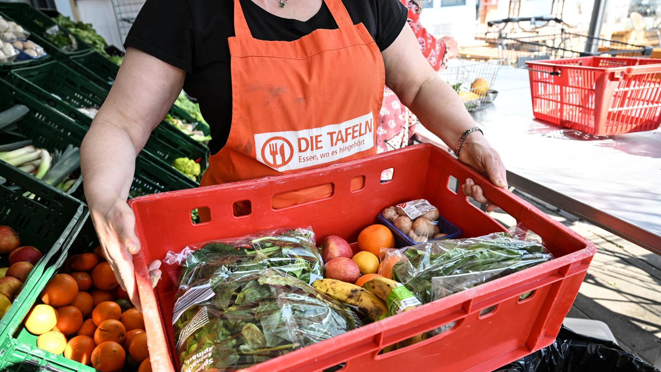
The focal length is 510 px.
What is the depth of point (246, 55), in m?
0.938
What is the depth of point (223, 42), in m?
0.935
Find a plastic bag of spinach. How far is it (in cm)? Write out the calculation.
Location: (463, 261)
Opposite edges: (380, 273), (545, 248)
Size in pixels = √((545 - 380)² + (273 - 248)²) = 167 px
True size ≈ 25.7 cm
Depth = focal length · true size / size in pixels = 510 · 25.7 / 167 = 78.5 cm
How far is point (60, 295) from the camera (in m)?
1.122
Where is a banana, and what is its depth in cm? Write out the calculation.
Location: (353, 296)
Opposite edges: (315, 280), (387, 312)
Size in pixels = √((387 - 315)² + (312 - 280)²) = 79 px
True size ≈ 11.8 cm
Depth = focal length · true size / size in pixels = 510 · 11.8 / 79 = 76.2 cm
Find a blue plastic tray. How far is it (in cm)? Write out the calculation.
Location: (408, 242)
Opposite edges: (382, 223), (461, 230)
Size in pixels = √((461 - 382)² + (230 - 223)²) = 79 px
True size ≈ 15.7 cm
Depth = focal length · true size / size in pixels = 510 · 15.7 / 79 = 101.4 cm
